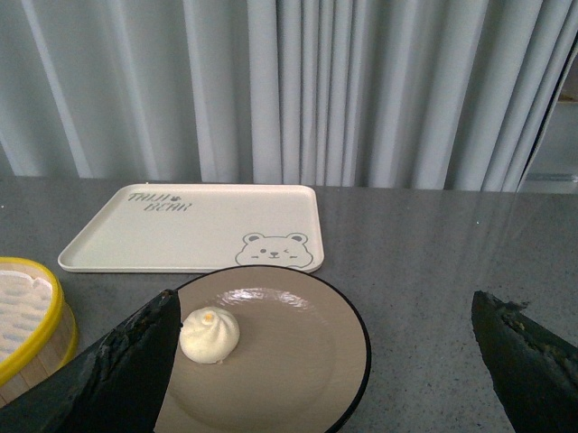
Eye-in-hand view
please estimate depth for the spot at 127,28
(Unit: cm) Tell me briefly.
Answer: 59.1 cm, roughly.
quick check: the spot at 104,340 or the spot at 184,403 closer to cam? Tell me briefly.
Answer: The spot at 104,340, it seems.
how much farther is the spot at 23,152 compared to the spot at 312,380
(Unit: cm) Tell me briefly.
Answer: About 41.5 cm further away.
How far away does the spot at 9,300 sit from the point where this was shot in cm? Tell me briefly.
Answer: About 38.6 cm from the camera.
the depth at the spot at 458,165 in cm? Tell me briefly.
Answer: Close to 72.7 cm.
If I drew a straight line from the spot at 458,165 to the spot at 9,300, how long would it be in cm? Answer in a sentence.
Answer: The distance is about 75.8 cm.
What is the true 3D distance from the spot at 23,152 to the spot at 104,340 in cm? Answer in a sentence.
Answer: My estimate is 86.2 cm.
